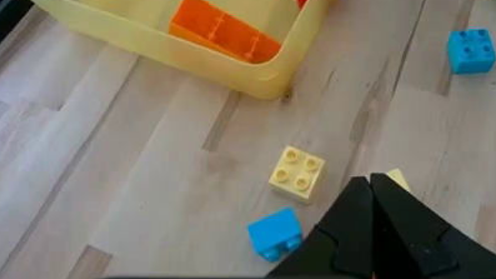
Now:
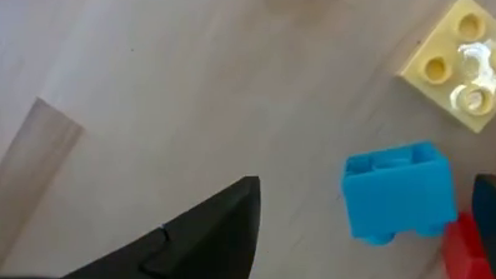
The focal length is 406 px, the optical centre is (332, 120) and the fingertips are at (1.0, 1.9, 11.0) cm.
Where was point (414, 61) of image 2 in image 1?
[273, 175]
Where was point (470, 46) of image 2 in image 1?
[293, 163]
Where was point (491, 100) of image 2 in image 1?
[306, 182]
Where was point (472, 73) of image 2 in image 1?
[296, 173]
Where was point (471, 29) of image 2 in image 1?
[292, 156]
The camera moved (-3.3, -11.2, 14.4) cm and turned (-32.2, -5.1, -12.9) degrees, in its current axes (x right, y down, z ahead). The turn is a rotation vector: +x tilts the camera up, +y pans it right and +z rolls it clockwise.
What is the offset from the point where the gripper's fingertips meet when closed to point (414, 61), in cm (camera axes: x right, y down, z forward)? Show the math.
Match in image 1: (273, 175)
Lens distortion: small
Corrected for the turn = (273, 175) rotated by (32.2, 5.1, 12.9) degrees = (322, -75)
Disparity in y = -75 - 61 = -136 px
Pixels from centre = -75 - 120 = -195 px
Depth = (focal length * move down - pixels from centre * move ahead) / disparity = (406 * (-11.2) - (-195) * 14.4) / (-136) = (-4547.2 - (-2808)) / (-136) = -1739.2 / (-136) = 12.8 cm
Right of the camera = (x - centre x) * depth / focal length = (414 - 332) * 12.8 / 406 = 2.6 cm
Down from the camera = (y - centre y) * depth / focal length = (61 - 120) * 12.8 / 406 = -1.9 cm
Offset = (right, down, depth) - fingertips = (2.6, -1.9, 12.8) - (1.0, 1.9, 11.0) = (1.6, -3.8, 1.8) cm
Between the fingers? no
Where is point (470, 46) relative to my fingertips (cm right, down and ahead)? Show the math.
Match in image 1: (293, 163)
Lens distortion: small
Corrected for the turn = (293, 163) rotated by (32.2, 5.1, 12.9) degrees = (346, -84)
Disparity in y = -84 - 46 = -130 px
Pixels from centre = -84 - 120 = -204 px
Depth = (focal length * move down - pixels from centre * move ahead) / disparity = (406 * (-11.2) - (-204) * 14.4) / (-130) = (-4547.2 - (-2937.6)) / (-130) = -1609.6 / (-130) = 12.4 cm
Right of the camera = (x - centre x) * depth / focal length = (470 - 332) * 12.4 / 406 = 4.2 cm
Down from the camera = (y - centre y) * depth / focal length = (46 - 120) * 12.4 / 406 = -2.3 cm
Offset = (right, down, depth) - fingertips = (4.2, -2.3, 12.4) - (1.0, 1.9, 11.0) = (3.2, -4.2, 1.4) cm
Between the fingers? no
